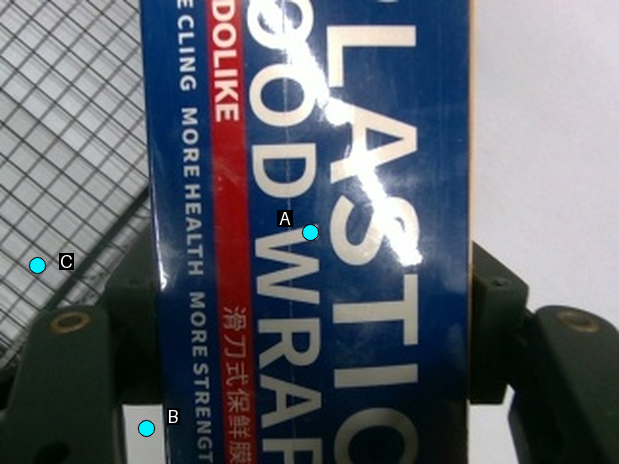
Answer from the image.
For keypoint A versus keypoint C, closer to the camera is keypoint A.
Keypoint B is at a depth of twenty-three centimetres.
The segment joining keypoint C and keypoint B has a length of eleven centimetres.
